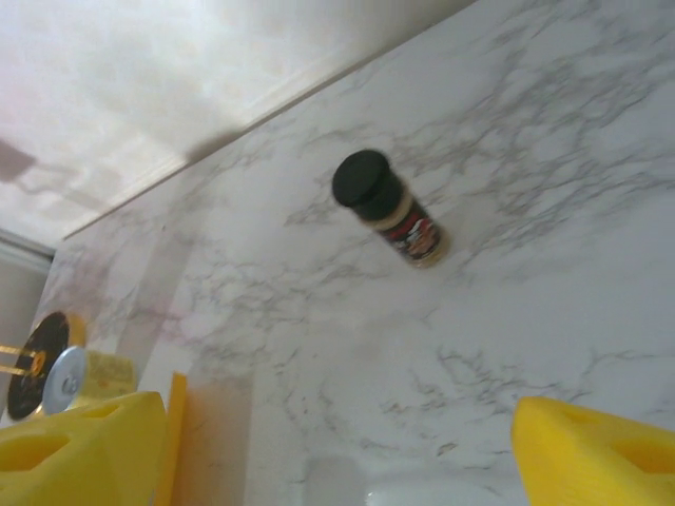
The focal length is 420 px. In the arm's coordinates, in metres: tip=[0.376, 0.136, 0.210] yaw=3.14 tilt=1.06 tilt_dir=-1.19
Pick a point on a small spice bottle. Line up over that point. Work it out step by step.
Small spice bottle: at (366, 187)
Spot straight below the gripper: (531, 461)
Gap right in the picture ~ -0.039 m
Gap up in the picture ~ 0.141 m
Picture right, in the arm's axes = (cos(yaw), sin(yaw)) = (cos(3.14), sin(3.14)) = (-1.000, 0.002)
Picture up, in the arm's axes = (-sin(yaw), cos(yaw)) = (-0.002, -1.000)
Move = gap right * picture right + gap up * picture up = -0.039 * (-1.000, 0.002) + 0.141 * (-0.002, -1.000) = (0.039, -0.141) m
Goal = tip + move = (0.376, 0.136) + (0.039, -0.141) = (0.415, -0.005) m
Distance to move = sqrt(0.039**2 + (-0.141)**2) = 0.146 m
Lined up before the move (within 0.02 m)? 0.146 >= 0.02, so no
